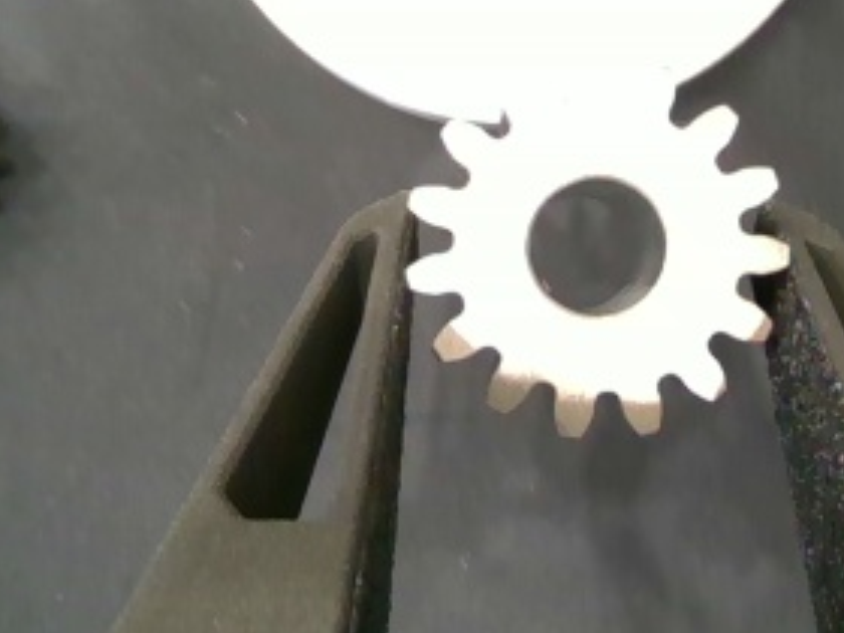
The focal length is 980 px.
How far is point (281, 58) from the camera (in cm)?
20.9
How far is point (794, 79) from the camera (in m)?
0.204
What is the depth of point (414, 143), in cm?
20.6
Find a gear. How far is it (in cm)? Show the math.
Position in the image: (592, 354)
Edge pixels: (426, 294), (780, 241)
Size in pixels = sqrt((780 - 426)**2 + (294 - 241)**2) = 358 px
True size ~ 3.9 cm
Depth = focal length * true size / size in pixels = 980 * 3.9 / 358 = 10.7 cm
